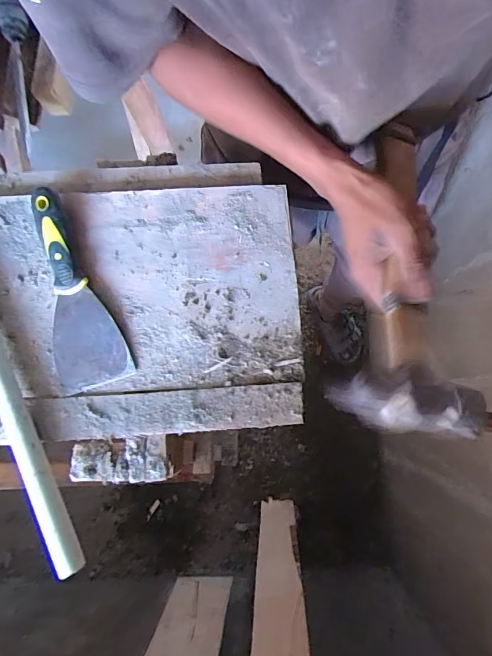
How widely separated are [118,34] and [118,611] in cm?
131.4

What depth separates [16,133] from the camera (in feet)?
3.369

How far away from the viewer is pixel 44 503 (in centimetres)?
35.9

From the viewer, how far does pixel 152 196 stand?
0.414 metres

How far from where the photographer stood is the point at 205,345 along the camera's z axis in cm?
39.6

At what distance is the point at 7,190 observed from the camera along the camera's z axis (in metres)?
0.423

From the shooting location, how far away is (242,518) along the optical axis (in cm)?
131.7

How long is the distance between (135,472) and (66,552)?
0.289 ft

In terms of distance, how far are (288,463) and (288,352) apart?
1058 mm

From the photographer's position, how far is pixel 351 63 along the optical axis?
24.2 cm

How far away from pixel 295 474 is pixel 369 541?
280 mm

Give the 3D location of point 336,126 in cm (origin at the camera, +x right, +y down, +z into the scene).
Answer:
(8.0, -17.7, 32.6)

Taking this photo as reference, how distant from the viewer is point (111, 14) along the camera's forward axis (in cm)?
29.1

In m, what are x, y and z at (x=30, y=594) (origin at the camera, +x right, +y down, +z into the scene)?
(-0.532, 0.658, 1.132)

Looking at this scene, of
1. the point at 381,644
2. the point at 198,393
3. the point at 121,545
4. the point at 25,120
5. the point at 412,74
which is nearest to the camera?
the point at 412,74

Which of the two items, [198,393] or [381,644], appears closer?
[198,393]

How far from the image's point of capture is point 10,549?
1.363 metres

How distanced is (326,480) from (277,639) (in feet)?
1.978

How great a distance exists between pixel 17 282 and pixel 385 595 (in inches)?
44.82

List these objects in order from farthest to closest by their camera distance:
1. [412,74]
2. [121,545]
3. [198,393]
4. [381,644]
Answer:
[121,545] → [381,644] → [198,393] → [412,74]

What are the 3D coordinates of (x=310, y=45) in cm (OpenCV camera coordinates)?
(4.1, -18.1, 23.4)

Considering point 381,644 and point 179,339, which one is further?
point 381,644

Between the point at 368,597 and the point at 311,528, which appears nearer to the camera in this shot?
the point at 368,597
